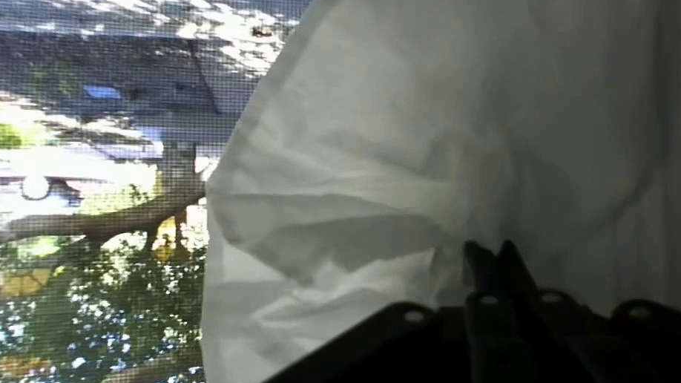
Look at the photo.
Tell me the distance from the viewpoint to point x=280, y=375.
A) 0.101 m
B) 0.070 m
A) 0.101 m
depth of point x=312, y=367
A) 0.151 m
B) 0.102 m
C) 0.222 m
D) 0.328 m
B) 0.102 m
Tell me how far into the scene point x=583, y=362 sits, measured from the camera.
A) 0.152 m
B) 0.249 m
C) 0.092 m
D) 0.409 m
C) 0.092 m
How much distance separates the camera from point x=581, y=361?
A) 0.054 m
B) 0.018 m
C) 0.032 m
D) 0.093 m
D) 0.093 m
